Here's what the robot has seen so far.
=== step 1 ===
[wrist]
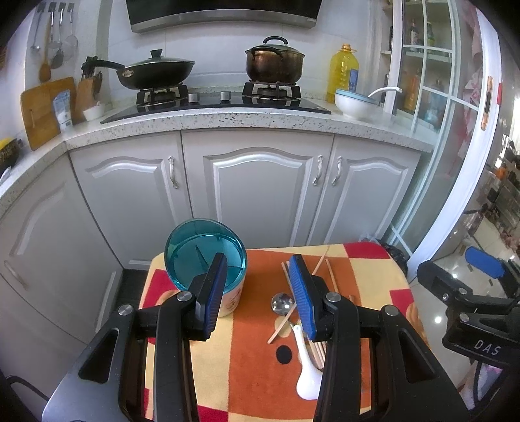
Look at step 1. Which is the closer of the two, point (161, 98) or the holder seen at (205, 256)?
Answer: Between point (161, 98) and the holder seen at (205, 256), the one closer to the camera is the holder seen at (205, 256).
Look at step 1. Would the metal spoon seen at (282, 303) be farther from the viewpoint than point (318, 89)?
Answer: Nope.
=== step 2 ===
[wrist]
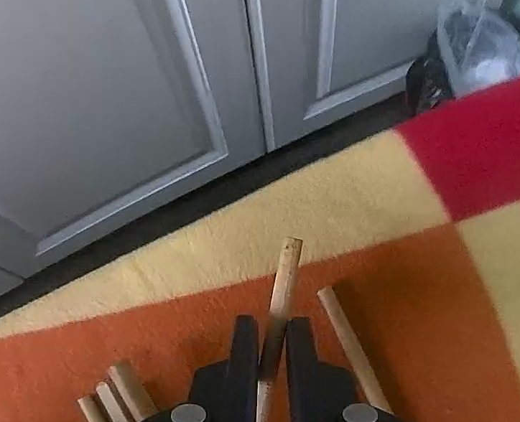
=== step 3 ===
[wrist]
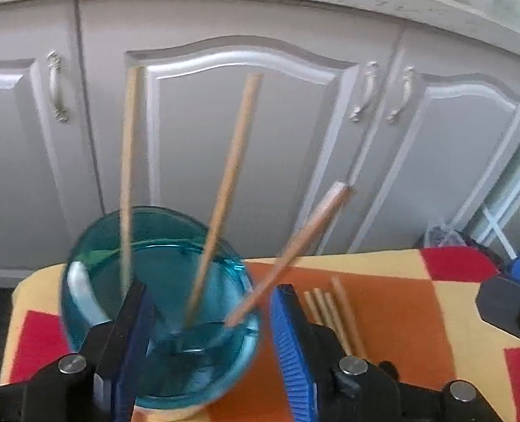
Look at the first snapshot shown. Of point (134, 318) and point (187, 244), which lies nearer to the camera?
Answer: Comparing point (134, 318) with point (187, 244), the nearer to the camera is point (134, 318).
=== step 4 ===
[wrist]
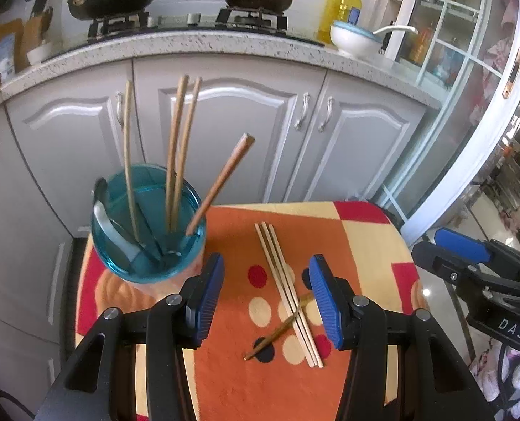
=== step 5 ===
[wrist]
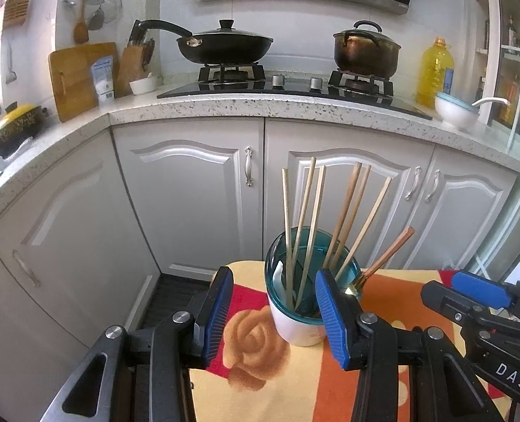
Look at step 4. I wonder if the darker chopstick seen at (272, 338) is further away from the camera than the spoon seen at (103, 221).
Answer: Yep.
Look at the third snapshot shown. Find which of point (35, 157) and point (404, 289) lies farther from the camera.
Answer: For point (35, 157) versus point (404, 289), the deeper object is point (35, 157).
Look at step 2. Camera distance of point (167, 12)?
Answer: Looking through the camera, point (167, 12) is about 35.7 cm away.
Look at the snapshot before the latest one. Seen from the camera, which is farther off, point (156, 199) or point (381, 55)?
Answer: Of point (156, 199) and point (381, 55), the one farther from the camera is point (381, 55).
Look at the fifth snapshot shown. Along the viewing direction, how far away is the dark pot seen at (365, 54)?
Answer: The scene depth at the dark pot seen at (365, 54) is 51.8 cm.
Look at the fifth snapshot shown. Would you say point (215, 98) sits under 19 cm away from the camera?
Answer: Nope.
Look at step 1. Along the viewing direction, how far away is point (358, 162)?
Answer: The camera's distance to point (358, 162) comes out to 60.0 cm.
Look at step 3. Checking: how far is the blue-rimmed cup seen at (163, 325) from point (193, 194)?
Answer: Point (193, 194) lies at a distance from the blue-rimmed cup seen at (163, 325) of about 41.8 cm.
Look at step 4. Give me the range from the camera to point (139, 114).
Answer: The camera's distance to point (139, 114) comes out to 41.8 cm.
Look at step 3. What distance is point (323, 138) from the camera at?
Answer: The camera is separated from point (323, 138) by 60.2 cm.
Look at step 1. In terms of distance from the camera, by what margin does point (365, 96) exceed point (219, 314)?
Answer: From the viewpoint, point (365, 96) is farther than point (219, 314) by approximately 15.6 cm.
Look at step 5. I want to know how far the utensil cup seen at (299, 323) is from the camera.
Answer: Along the camera's viewing axis, the utensil cup seen at (299, 323) is 22.6 cm out.
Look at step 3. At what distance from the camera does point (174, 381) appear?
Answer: The range from the camera to point (174, 381) is 20.6 cm.
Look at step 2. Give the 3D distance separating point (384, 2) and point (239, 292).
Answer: distance from point (384, 2) to point (239, 292) is roughly 44.7 cm
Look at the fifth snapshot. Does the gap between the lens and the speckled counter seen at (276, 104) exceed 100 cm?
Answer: Nope.
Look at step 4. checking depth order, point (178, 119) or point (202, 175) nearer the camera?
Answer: Weighing point (178, 119) against point (202, 175) for camera distance, the nearer is point (178, 119).
